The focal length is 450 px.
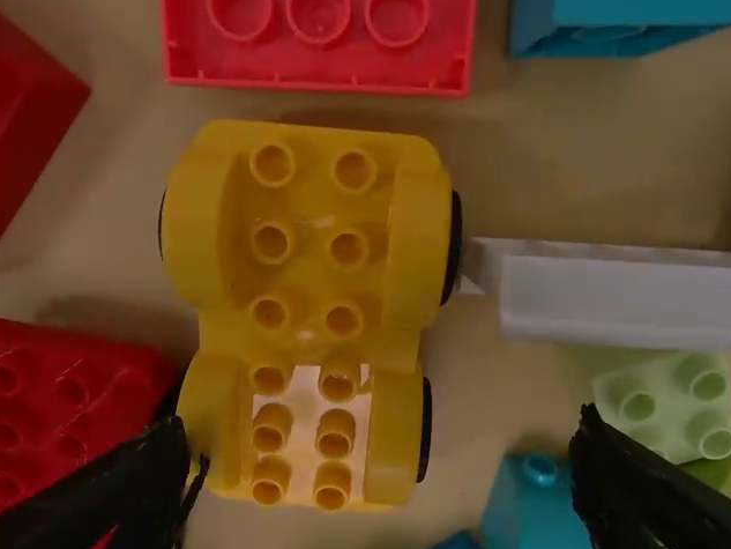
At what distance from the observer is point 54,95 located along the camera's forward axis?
0.101m

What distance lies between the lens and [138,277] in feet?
0.414

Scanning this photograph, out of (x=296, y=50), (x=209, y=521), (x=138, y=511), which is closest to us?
(x=138, y=511)

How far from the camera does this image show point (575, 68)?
0.107 metres

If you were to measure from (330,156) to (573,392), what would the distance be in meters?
0.095

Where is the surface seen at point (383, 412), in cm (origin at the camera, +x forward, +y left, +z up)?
(9.7, -0.4, -3.0)

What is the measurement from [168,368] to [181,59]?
7.7 centimetres

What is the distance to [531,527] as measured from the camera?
4.71 inches

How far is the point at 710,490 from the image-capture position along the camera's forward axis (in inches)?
2.48

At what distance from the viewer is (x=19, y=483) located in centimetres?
11.2

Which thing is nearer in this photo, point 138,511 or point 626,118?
point 138,511

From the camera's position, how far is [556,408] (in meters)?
0.131

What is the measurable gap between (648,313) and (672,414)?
4.6cm

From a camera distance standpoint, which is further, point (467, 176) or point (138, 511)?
point (467, 176)

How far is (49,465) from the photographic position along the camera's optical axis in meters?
0.112

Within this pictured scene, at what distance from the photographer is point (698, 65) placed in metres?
0.105

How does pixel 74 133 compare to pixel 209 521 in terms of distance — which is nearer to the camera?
pixel 74 133

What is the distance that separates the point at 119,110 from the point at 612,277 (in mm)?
119

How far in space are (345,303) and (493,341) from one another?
5.5 cm

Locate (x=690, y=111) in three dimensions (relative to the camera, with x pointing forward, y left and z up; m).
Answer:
(0.108, -0.079, 0.040)

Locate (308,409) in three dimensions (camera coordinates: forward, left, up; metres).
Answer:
(0.102, 0.013, -0.031)

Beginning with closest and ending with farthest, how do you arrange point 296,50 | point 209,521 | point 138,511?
point 138,511 < point 296,50 < point 209,521
